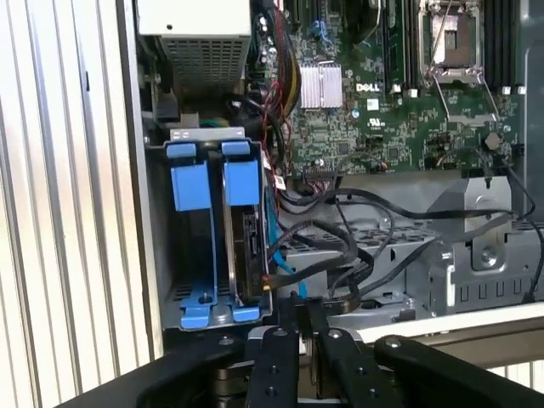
- Going by depth from the camera, is the point at (162, 314) the nearer one relative to the point at (453, 159)? Return a boolean.
- true
- I'd like the distance from the camera to the point at (305, 316). Roughly is fine.
- around 14 cm
- camera to the grey drive cage at (204, 134) distance pls
Roughly is fine.
- around 20 cm
- how much farther is the point at (87, 229) compared to the point at (223, 13)
Roughly is fine.
- around 14 cm
- Distance, the blue carrier at (241, 177) to the grey drive cage at (204, 134)? Roughly is fine.
- around 3 cm
- Now find how far the point at (87, 229) is from the disk at (252, 255). Roughly is fine.
- around 20 cm
